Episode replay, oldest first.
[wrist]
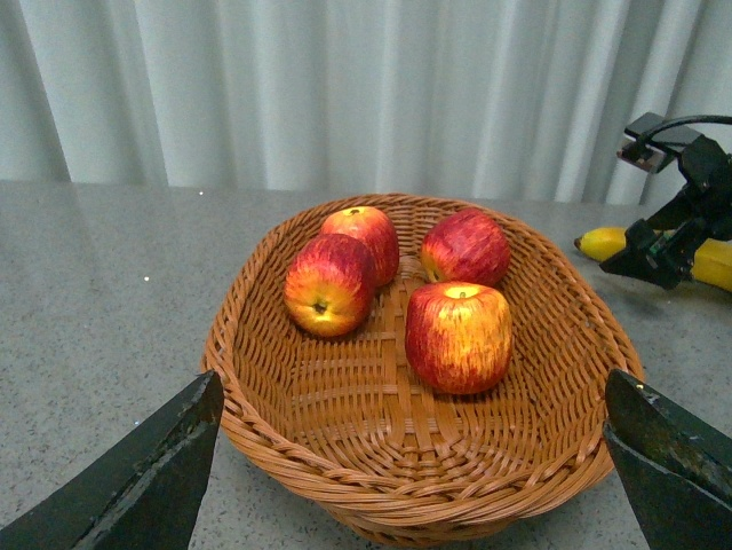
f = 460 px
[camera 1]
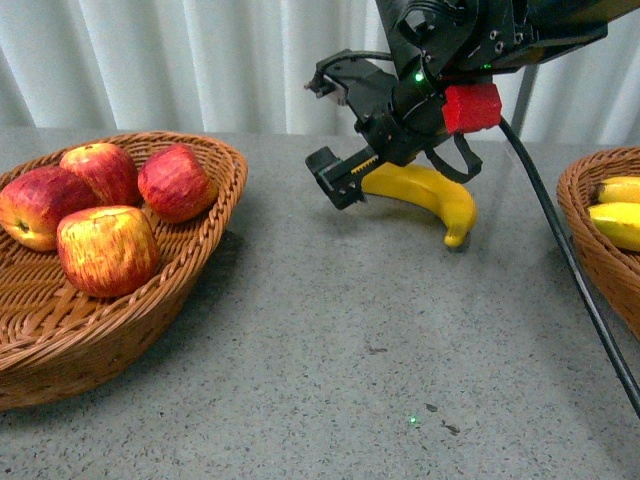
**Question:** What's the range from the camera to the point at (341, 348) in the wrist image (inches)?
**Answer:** 13.1 inches

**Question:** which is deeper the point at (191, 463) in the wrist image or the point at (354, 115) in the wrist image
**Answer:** The point at (354, 115) in the wrist image

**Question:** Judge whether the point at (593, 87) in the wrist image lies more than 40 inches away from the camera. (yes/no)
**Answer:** No

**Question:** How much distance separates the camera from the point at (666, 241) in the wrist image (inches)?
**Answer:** 14.9 inches

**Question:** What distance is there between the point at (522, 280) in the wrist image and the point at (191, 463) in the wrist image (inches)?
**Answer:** 12.9 inches

